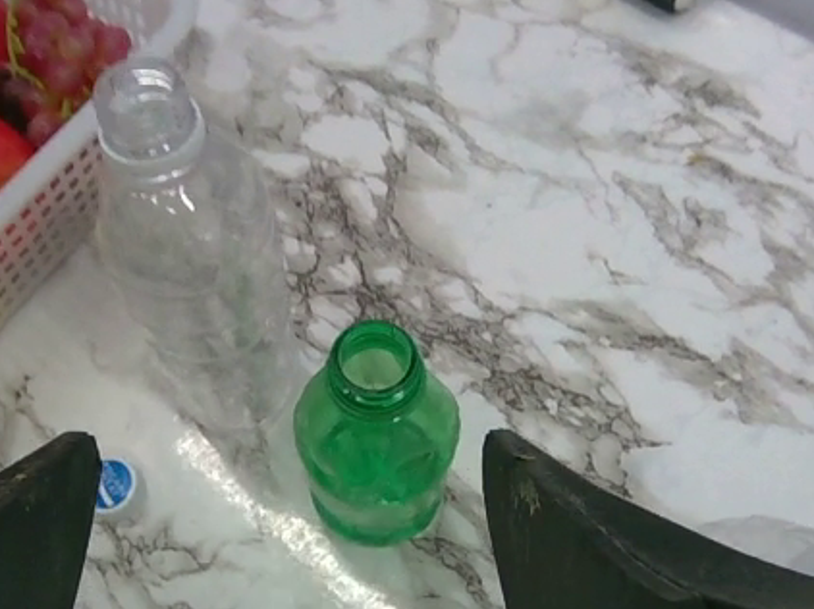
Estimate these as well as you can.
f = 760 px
After rotating the photo 90 degrees counterclockwise, is the green bottle seen at <375, 415> lower or higher than the white cap seen at <116, 480>?
Answer: higher
Under the convention that brightness falls off with distance from the lens in a depth image, which object shows up more dimly, the white cap seen at <116, 480> or the green bottle seen at <375, 415>?
Answer: the white cap
If paper is unrolled rightward across the image from beyond both, which of the green bottle seen at <375, 415> or the white cap seen at <116, 480> vanishes under it first?
Answer: the white cap
